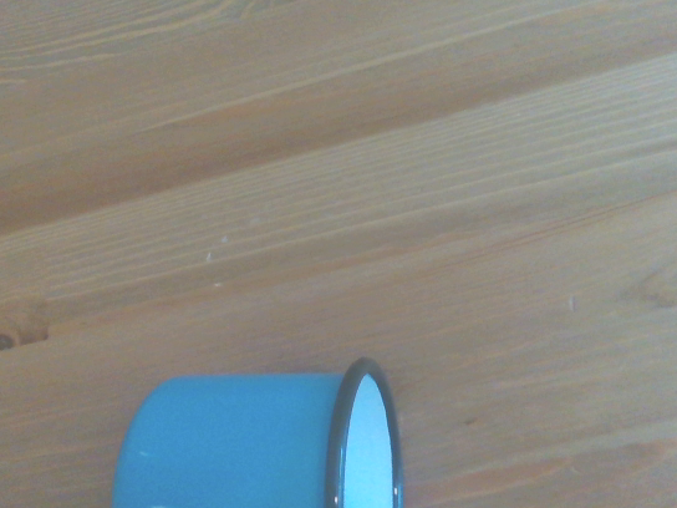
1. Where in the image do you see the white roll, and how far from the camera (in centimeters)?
I don't see any white roll in this image.
2. Point to the mug.
(232, 466)
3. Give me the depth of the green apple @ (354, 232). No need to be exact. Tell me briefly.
This photo doesn't show any green apple.
